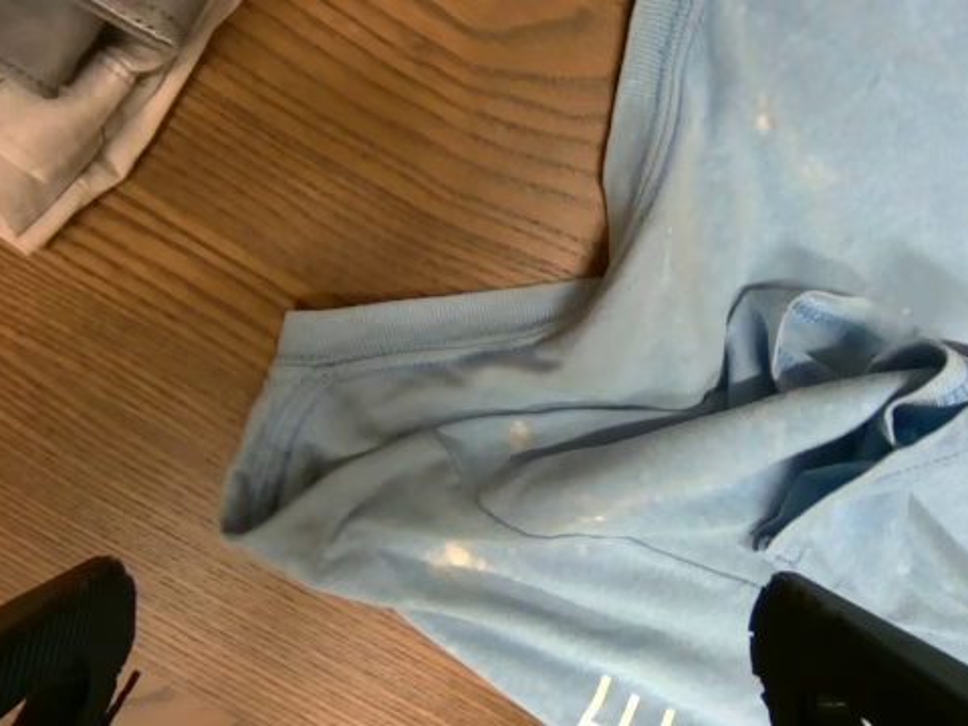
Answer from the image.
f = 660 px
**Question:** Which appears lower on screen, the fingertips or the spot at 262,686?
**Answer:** the spot at 262,686

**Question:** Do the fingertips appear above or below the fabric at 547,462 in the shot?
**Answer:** below

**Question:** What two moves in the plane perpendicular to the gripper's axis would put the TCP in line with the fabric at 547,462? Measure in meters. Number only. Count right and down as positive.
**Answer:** [0.034, 0.054]

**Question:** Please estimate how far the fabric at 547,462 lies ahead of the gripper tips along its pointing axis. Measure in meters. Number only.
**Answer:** 0.112

